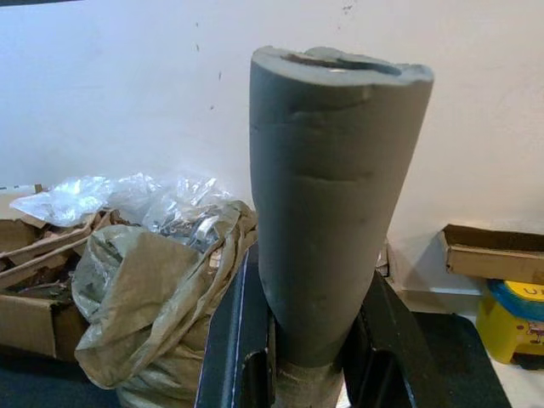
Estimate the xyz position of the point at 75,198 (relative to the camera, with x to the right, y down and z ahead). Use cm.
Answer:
(-63.1, -0.9, 111.0)

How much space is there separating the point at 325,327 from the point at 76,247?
1.06 metres

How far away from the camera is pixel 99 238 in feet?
2.83

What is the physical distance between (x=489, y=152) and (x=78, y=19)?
126.9cm

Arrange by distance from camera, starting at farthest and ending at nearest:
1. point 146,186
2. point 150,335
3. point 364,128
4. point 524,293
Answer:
point 146,186 → point 524,293 → point 150,335 → point 364,128

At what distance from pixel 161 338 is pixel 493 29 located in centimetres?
107.1

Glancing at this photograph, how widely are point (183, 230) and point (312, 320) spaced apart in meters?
0.99

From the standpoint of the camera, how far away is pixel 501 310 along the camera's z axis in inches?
39.38

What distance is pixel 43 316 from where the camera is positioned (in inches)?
37.58

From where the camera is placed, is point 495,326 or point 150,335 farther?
point 495,326

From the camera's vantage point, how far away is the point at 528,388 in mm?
957

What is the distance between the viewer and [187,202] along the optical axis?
41.85 inches

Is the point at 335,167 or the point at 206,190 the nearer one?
the point at 335,167

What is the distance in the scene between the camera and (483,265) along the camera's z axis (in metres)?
0.94

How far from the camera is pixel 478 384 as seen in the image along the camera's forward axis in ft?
3.18

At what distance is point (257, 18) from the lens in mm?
951

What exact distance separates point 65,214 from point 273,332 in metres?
1.15

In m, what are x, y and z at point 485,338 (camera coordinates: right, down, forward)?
(0.678, 0.435, 1.092)

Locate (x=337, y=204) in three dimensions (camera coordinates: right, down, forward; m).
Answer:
(0.014, 0.001, 0.073)

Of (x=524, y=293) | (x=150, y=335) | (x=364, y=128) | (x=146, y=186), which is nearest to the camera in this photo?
(x=364, y=128)

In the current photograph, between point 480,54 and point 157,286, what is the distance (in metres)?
1.00

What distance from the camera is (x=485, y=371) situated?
1.01 meters

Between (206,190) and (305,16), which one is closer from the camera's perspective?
(305,16)
